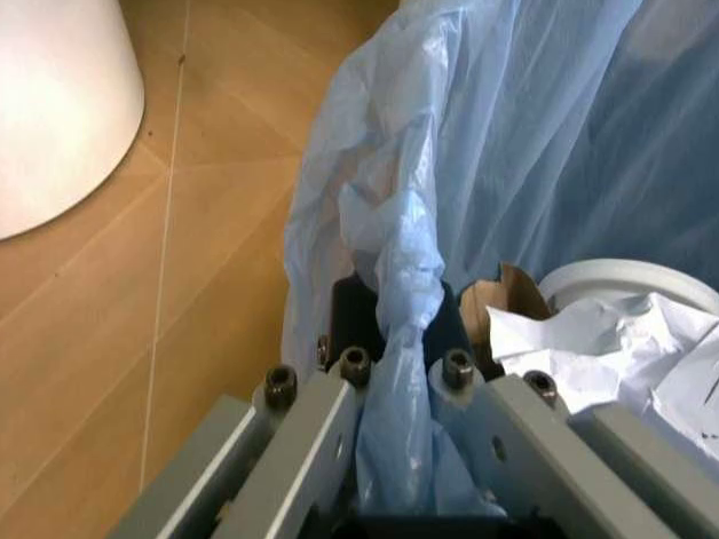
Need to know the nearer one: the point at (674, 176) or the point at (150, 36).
The point at (674, 176).
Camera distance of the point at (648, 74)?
0.171 m.
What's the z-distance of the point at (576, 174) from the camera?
0.209 m.
